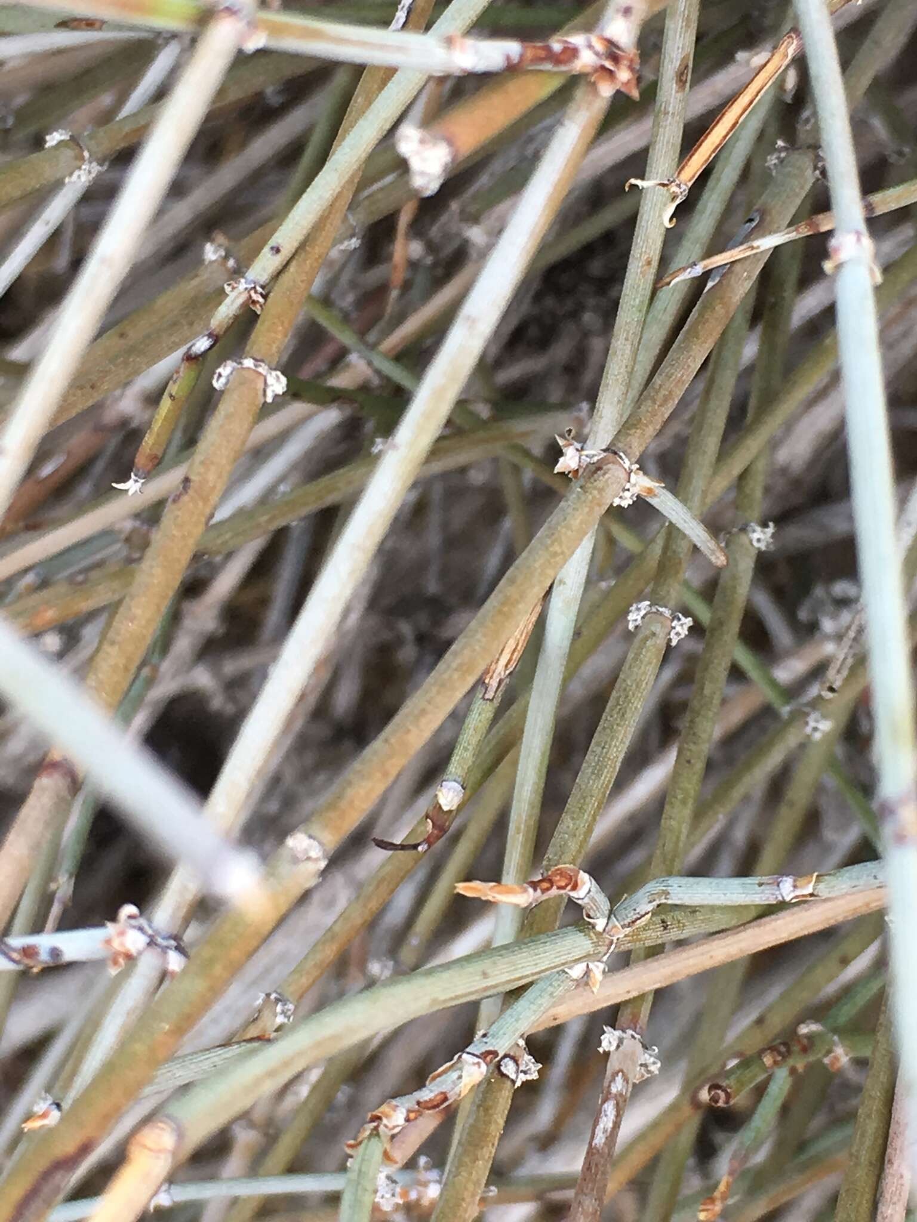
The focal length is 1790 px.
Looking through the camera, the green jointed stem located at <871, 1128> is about 15 cm away.
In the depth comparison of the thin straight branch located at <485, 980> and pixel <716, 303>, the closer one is the thin straight branch located at <485, 980>.
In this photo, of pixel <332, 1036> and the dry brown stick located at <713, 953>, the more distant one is the dry brown stick located at <713, 953>.
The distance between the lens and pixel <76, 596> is 18 cm.
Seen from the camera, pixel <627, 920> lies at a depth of 13 cm.
